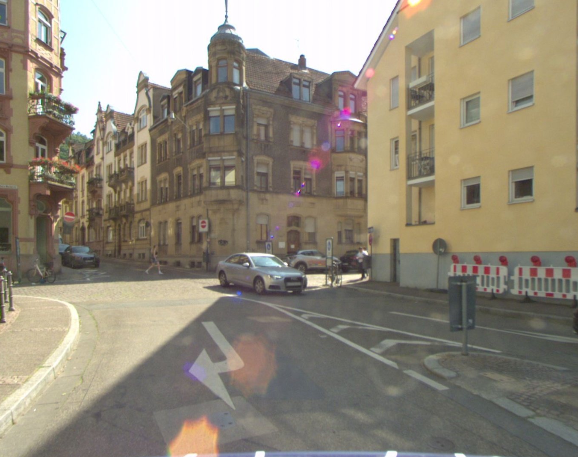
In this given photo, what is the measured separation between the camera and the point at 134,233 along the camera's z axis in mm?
37779

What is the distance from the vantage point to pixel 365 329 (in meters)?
8.37

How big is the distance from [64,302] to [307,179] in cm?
2035

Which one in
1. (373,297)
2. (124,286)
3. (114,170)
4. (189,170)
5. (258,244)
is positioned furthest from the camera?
(114,170)

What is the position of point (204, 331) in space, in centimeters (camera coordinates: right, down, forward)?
(-184, 219, 801)

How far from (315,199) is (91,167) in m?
33.5

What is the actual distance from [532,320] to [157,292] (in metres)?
11.9

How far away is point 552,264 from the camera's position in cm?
1133

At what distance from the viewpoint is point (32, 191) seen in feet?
62.4

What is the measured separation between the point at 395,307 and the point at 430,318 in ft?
6.05

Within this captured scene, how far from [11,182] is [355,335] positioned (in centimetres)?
1950

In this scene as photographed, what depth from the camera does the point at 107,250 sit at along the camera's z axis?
42.7 metres

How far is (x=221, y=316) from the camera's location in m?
9.77

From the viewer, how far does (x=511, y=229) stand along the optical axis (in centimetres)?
1232

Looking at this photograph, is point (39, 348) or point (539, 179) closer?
point (39, 348)

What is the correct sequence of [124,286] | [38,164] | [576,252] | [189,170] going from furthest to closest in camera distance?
[189,170] > [38,164] > [124,286] > [576,252]

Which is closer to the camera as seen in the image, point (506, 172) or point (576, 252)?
point (576, 252)

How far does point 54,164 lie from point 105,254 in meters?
26.5

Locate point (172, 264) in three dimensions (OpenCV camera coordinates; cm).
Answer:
(-933, 289, 3007)

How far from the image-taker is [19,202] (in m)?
18.7

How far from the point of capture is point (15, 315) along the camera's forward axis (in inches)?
338

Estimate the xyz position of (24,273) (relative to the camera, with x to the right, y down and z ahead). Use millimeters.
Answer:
(-13366, 2260, 18499)

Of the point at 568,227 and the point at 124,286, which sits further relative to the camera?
the point at 124,286
